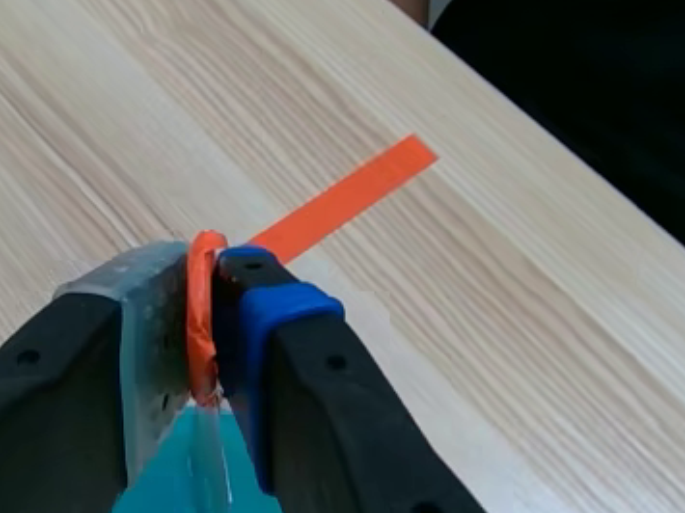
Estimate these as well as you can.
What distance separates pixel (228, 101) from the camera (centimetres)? 39.2 cm.
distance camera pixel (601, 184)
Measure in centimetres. 41.1 cm.
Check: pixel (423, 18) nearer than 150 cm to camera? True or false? True.
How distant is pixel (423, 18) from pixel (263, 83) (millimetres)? 298 mm.
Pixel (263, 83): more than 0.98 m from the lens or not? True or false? False.
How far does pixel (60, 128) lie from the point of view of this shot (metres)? 0.363 m.
